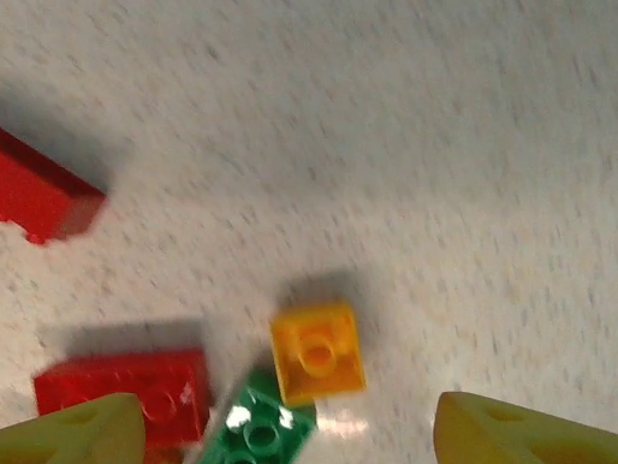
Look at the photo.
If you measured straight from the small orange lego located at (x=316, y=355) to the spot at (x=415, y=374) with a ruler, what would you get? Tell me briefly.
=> Just about 47 mm.
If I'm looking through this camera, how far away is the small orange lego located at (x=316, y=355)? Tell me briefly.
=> The camera is 177 mm from the small orange lego located at (x=316, y=355).
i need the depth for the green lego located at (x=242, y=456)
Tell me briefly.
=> Maybe 175 mm.
